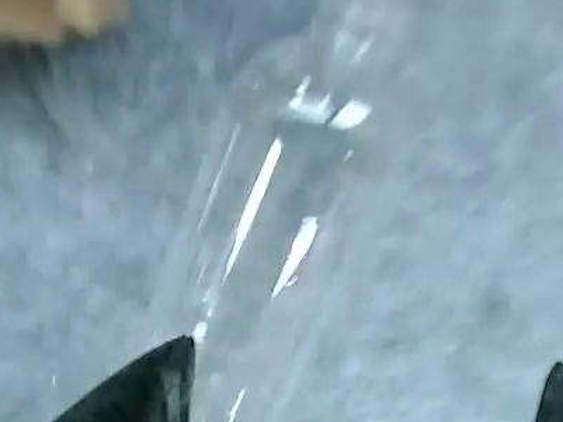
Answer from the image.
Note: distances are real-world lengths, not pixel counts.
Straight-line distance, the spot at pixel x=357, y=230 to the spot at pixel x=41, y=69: 9.1 cm.
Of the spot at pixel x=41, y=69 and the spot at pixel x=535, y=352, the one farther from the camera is the spot at pixel x=535, y=352.
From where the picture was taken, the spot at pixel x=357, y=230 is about 17.2 cm away.
